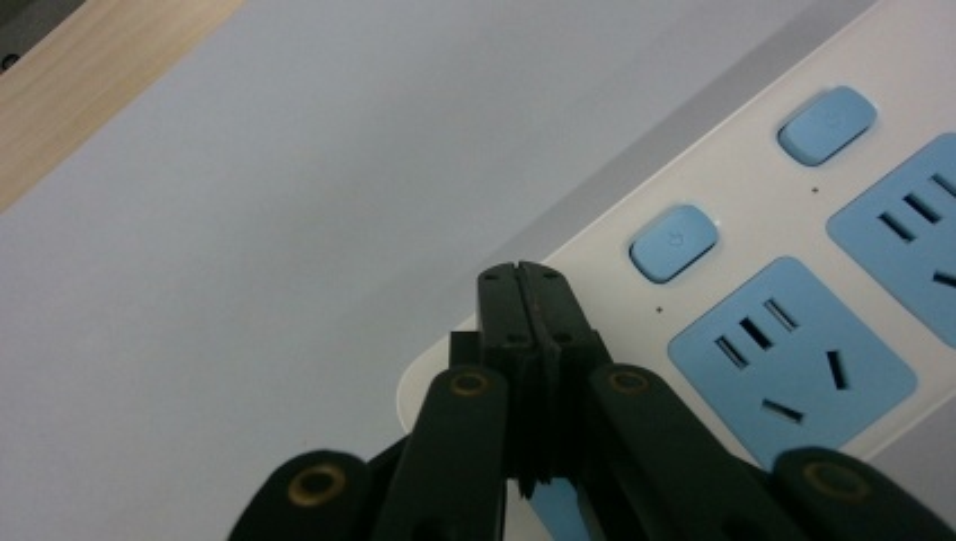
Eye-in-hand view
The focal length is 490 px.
### Can you estimate how wide the blue button near (x=837, y=118) actually is (meters)?
About 0.011 metres.

### Guess the length of the blue button near (x=837, y=118). (Unit: meters)
About 0.019 metres.

### Measure the white power strip near (x=765, y=199) to the blue button near (x=837, y=118), straight line. (Unit: meters)
About 0.024 metres.

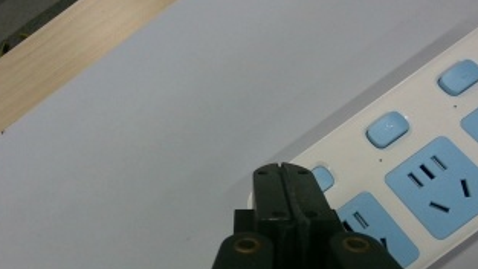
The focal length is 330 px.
### Measure the blue button near (x=463, y=74) to the power strip near (x=439, y=156), straight line. (Unit: meters)
About 0.042 metres.

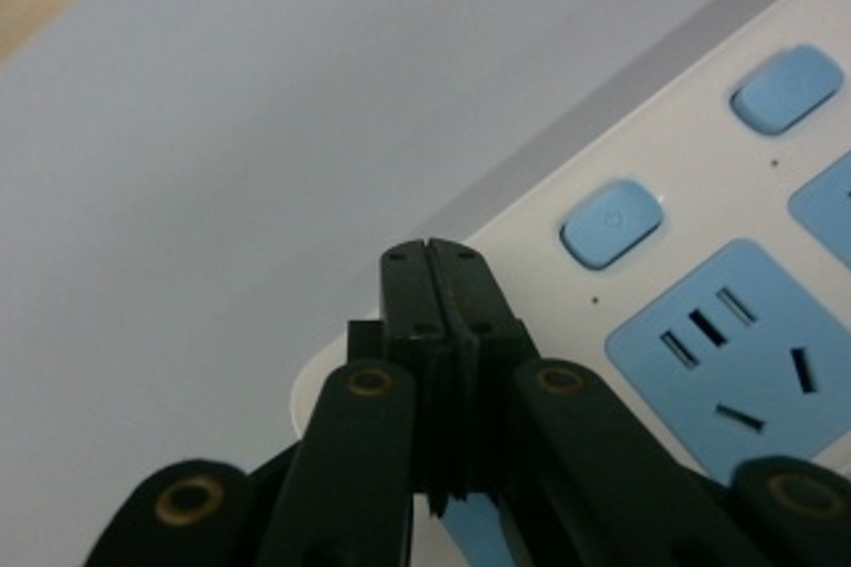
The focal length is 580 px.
### Measure the blue button near (x=796, y=80) to the white power strip near (x=719, y=173), straight line. (Unit: meters)
About 0.023 metres.

